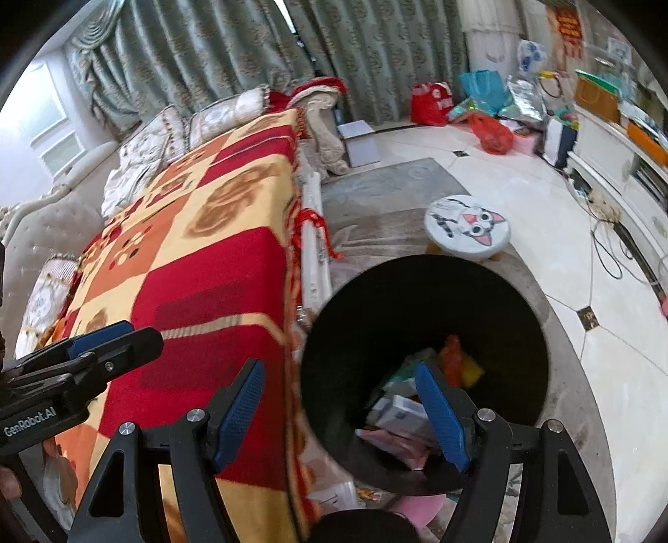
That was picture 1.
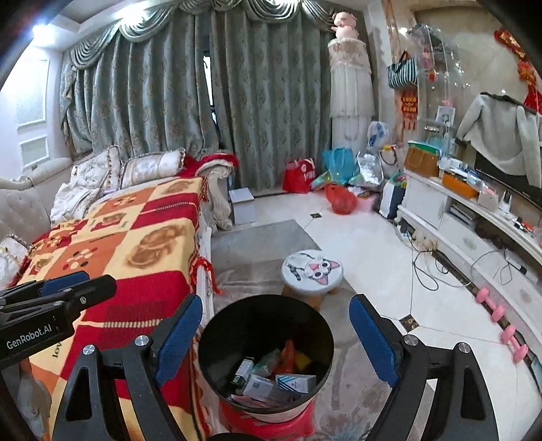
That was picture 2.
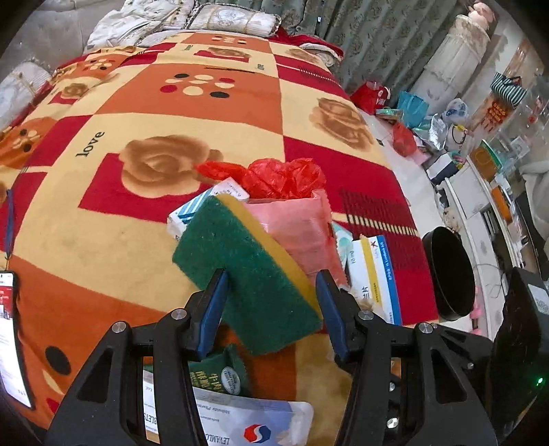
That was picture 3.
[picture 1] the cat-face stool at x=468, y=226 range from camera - 25 inches
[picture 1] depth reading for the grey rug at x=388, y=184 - 44 inches
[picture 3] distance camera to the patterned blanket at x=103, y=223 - 6 inches
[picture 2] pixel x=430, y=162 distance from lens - 40 inches
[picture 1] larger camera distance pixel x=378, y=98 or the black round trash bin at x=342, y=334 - pixel x=378, y=98
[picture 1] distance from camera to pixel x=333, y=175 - 51 inches
